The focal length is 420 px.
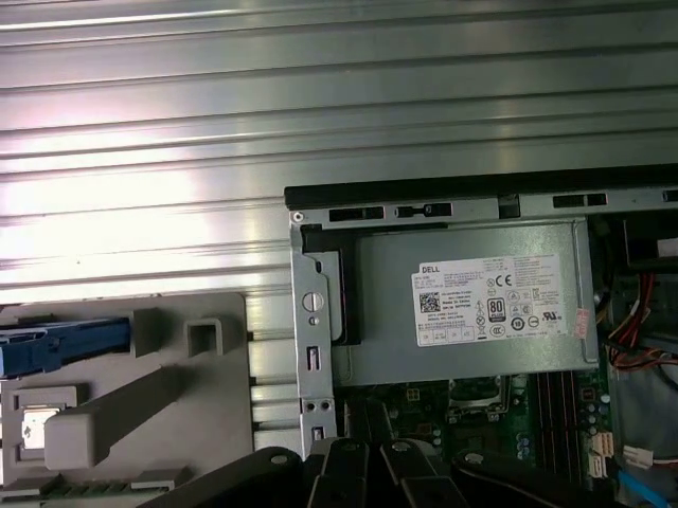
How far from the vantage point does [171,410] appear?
36.5 cm

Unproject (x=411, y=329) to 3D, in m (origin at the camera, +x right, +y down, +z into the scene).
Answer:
(0.037, 0.036, 0.215)

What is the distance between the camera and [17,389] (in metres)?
0.356

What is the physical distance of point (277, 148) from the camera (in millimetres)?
382

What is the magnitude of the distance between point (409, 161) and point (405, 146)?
1.4 centimetres

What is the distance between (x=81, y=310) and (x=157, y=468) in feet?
0.507

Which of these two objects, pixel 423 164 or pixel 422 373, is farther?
pixel 423 164

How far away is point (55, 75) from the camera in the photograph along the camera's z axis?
385 millimetres

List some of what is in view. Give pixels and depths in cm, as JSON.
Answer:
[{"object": "grey holder", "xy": [160, 406], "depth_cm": 33.5}, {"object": "disk", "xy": [53, 347], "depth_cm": 24.3}]

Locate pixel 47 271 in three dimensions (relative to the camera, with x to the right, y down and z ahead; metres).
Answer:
(-0.265, 0.011, 0.376)

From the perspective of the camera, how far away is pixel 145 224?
0.378 meters

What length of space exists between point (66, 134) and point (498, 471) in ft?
1.436

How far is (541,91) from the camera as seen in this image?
38.4cm

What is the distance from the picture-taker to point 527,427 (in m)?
0.349

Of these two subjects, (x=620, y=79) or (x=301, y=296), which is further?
(x=620, y=79)

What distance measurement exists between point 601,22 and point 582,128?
102 millimetres

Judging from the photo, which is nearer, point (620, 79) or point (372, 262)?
point (372, 262)

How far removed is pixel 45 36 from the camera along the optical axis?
0.386m
